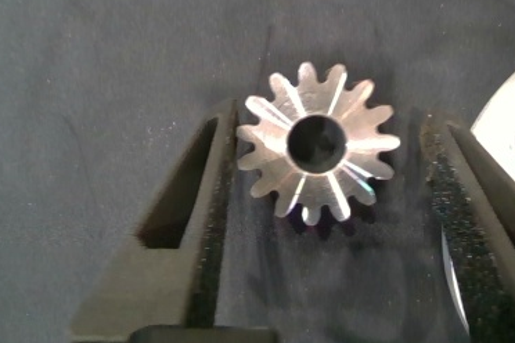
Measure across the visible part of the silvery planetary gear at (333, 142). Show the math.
Actual span: about 3.8 cm
Endpoints: (255, 146), (398, 139)
Span in the image = sqrt((398 - 255)^2 + (146 - 139)^2) = 143 px
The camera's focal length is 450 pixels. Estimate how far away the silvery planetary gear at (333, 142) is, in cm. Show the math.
Distance = focal length * actual span / span in the image = 450 * 3.8 / 143 = 12.0 cm
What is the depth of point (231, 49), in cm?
13.8
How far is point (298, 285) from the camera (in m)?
0.145
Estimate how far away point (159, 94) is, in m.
0.139
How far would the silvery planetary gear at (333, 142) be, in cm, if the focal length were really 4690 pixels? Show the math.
Distance = focal length * actual span / span in the image = 4690 * 3.8 / 143 = 124.6 cm
